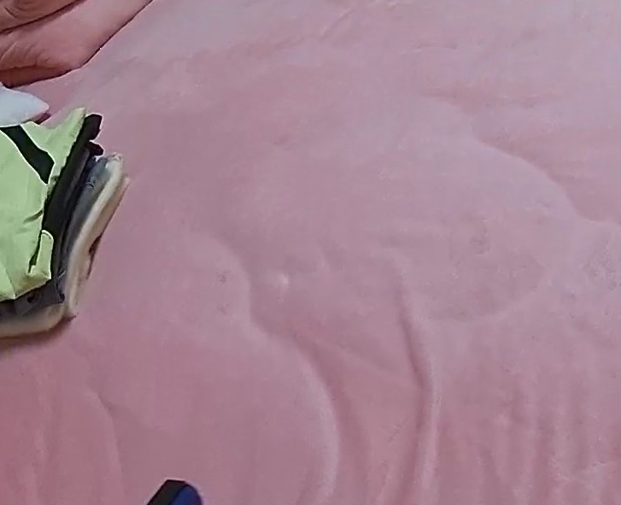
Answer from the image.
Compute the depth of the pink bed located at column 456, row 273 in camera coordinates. About 18.2 inches
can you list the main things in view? pink blanket, folded clothes stack, dark blue-black tip
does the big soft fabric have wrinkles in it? yes, quite a few
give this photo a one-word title laundry
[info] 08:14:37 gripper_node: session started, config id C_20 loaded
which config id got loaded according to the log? the log says config id C_20 was loaded.
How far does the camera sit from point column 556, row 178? About 20.3 inches
